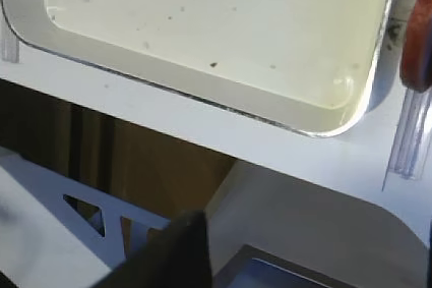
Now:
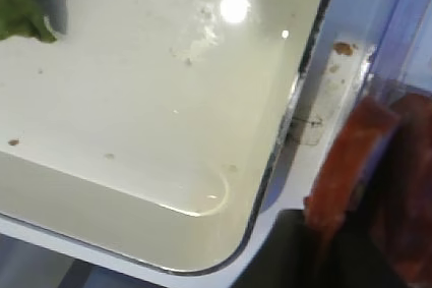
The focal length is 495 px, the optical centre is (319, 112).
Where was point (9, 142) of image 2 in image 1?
[210, 65]
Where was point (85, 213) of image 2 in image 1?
[257, 103]
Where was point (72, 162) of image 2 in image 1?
[249, 75]
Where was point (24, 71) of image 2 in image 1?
[225, 10]
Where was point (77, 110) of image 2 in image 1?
[255, 33]
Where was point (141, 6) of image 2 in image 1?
out of view
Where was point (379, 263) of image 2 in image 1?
on the gripper
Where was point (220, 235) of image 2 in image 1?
[347, 115]
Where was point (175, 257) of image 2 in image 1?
[316, 127]
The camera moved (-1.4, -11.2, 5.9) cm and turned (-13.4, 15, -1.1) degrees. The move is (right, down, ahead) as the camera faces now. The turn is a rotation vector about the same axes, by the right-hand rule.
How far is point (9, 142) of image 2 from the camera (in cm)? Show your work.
Same point in image 1: (210, 65)
Lens distortion: small
Corrected for the turn = (210, 65) rotated by (13.4, -15, 1.1) degrees = (53, -73)
Parallax in y = -73 - 142 = -215 px
Pixels from centre = -73 - 112 = -185 px
Depth = (focal length × move down - pixels from centre × move ahead) / parallax = (495 × (-11.2) - (-185) × 5.9) / (-215) = (-5544 - (-1091.5)) / (-215) = -4452.5 / (-215) = 20.7 cm
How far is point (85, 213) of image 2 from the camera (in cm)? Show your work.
Same point in image 1: (257, 103)
Lens distortion: small
Corrected for the turn = (257, 103) rotated by (13.4, -15, 1.1) degrees = (114, -24)
Parallax in y = -24 - 213 = -237 px
Pixels from centre = -24 - 112 = -136 px
Depth = (focal length × move down - pixels from centre × move ahead) / parallax = (495 × (-11.2) - (-136) × 5.9) / (-237) = (-5544 - (-802.4)) / (-237) = -4741.6 / (-237) = 20.0 cm
